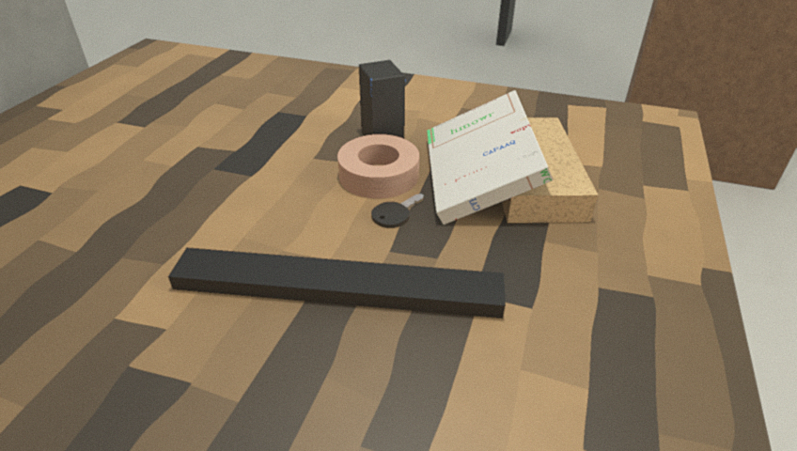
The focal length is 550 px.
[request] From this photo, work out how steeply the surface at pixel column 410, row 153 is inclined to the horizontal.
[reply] 0°
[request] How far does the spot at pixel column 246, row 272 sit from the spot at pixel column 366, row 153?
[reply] 15 centimetres
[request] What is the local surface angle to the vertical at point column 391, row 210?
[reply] 90°
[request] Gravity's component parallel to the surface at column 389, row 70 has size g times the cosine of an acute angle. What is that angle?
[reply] 90°
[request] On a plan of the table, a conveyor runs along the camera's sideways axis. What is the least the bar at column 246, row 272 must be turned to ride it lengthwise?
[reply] 7°
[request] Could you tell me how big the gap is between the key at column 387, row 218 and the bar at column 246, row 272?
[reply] 5 centimetres
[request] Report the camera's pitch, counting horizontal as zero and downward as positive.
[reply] 39°
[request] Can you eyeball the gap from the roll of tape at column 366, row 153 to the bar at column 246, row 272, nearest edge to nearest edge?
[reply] 8 centimetres
